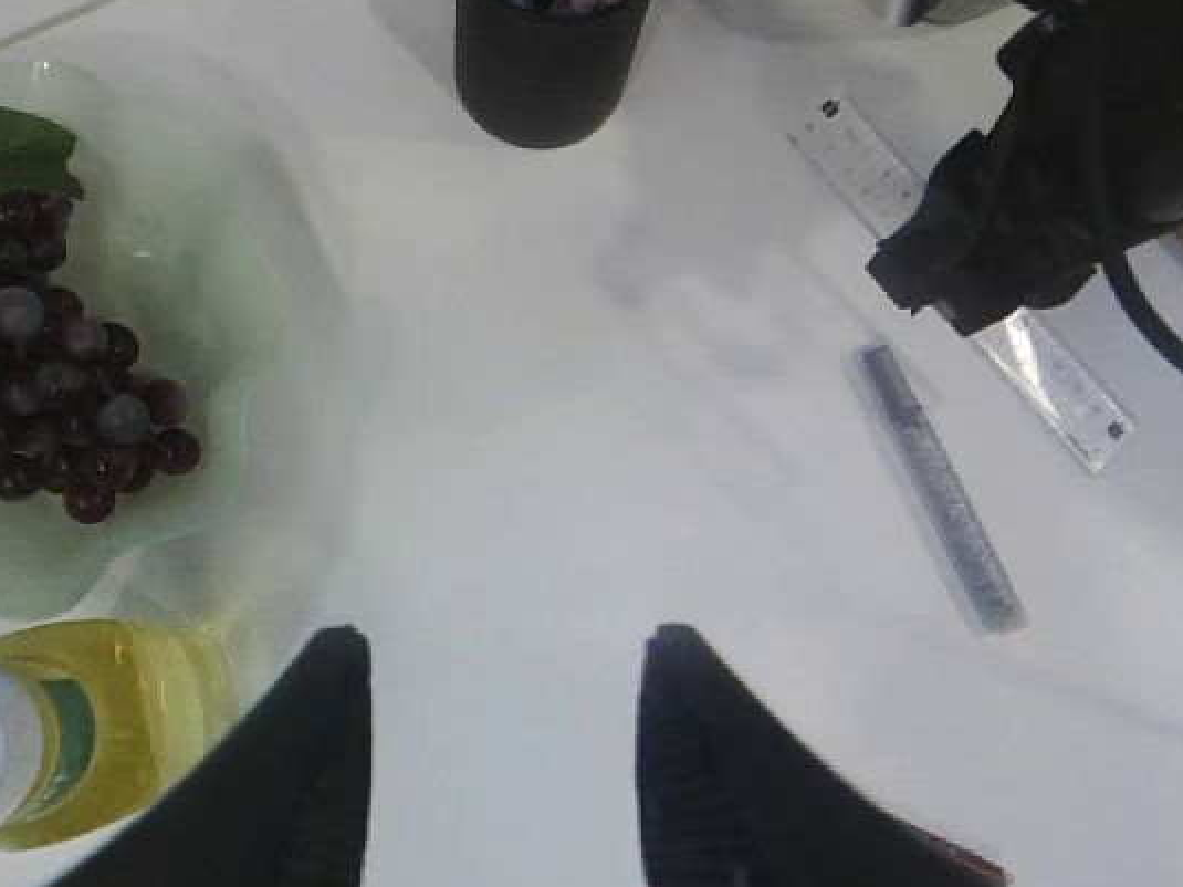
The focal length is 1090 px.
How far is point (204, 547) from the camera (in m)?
0.456
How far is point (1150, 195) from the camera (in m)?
0.296
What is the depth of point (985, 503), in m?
0.471
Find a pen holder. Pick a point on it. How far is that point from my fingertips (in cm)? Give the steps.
Where the fingertips would meet: pixel (508, 701), depth ≈ 12.0 cm
Pen holder: pixel (542, 76), depth ≈ 44.1 cm
Forward = object depth − fingertip depth = 44.1 − 12.0 = 32.1 cm
Right of the fingertips ≈ 2.0 cm
Down from the fingertips ≈ -16.9 cm
Distance = √(forward² + right² + down²) = √(32.1² + 2.0² + (-16.9)²) = 36.3 cm
